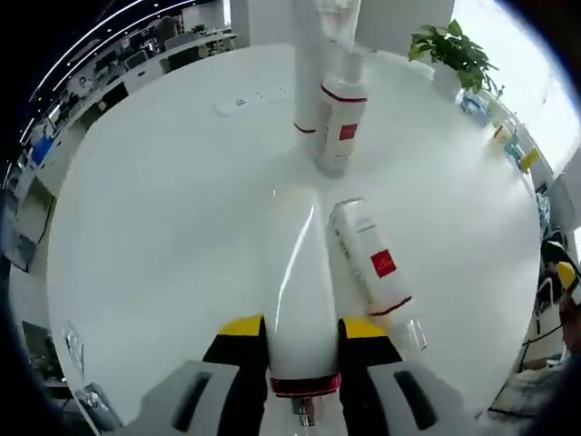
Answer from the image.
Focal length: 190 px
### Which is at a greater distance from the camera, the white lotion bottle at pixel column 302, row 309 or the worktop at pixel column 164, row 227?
the worktop

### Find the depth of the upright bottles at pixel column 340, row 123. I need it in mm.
127 mm

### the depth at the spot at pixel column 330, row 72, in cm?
9.5 cm

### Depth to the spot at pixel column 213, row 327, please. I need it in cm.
11.8 cm

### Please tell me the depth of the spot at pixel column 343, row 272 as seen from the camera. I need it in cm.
14.2 cm

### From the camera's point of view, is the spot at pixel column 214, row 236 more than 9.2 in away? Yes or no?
no

